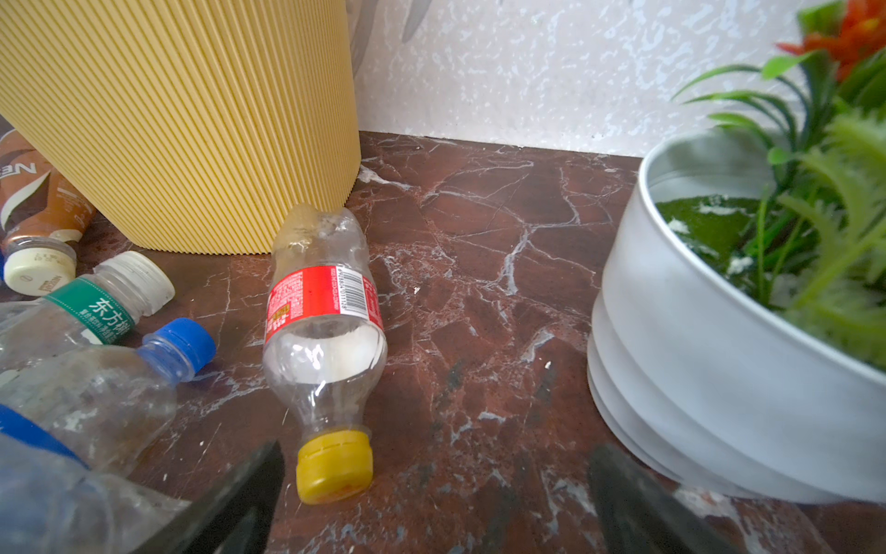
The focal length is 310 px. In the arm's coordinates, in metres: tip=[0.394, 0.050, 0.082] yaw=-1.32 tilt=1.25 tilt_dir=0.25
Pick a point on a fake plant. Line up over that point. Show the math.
Fake plant: pixel (719, 359)
Spot straight below the gripper: (430, 512)
Gap right in the picture ≈ 0.082 m
Gap up in the picture ≈ 0.015 m
Picture right, in the arm's axes = (cos(yaw), sin(yaw)) = (cos(-1.32), sin(-1.32)) = (0.248, -0.969)
Picture up, in the arm's axes = (-sin(yaw), cos(yaw)) = (0.969, 0.248)
Move = gap right × picture right + gap up × picture up = 0.082 × (0.248, -0.969) + 0.015 × (0.969, 0.248) = (0.035, -0.076) m
New position = tip + move = (0.394, 0.050) + (0.035, -0.076) = (0.429, -0.026) m
Distance to move = √(0.035² + (-0.076)²) = 0.084 m
Lined up before moving (within 0.02 m)? 0.084 ≥ 0.02, so no
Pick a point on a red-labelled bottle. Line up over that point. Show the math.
Red-labelled bottle: pixel (326, 330)
Spot straight below the gripper: (430, 512)
Gap right in the picture ≈ -0.047 m
Gap up in the picture ≈ 0.057 m
Picture right, in the arm's axes = (cos(yaw), sin(yaw)) = (cos(-1.32), sin(-1.32)) = (0.248, -0.969)
Picture up, in the arm's axes = (-sin(yaw), cos(yaw)) = (0.969, 0.248)
Move = gap right × picture right + gap up × picture up = -0.047 × (0.248, -0.969) + 0.057 × (0.969, 0.248) = (0.044, 0.060) m
New position = tip + move = (0.394, 0.050) + (0.044, 0.060) = (0.438, 0.110) m
Distance to move = √(0.044² + 0.060²) = 0.074 m
Lined up before moving (within 0.02 m)? 0.074 ≥ 0.02, so no
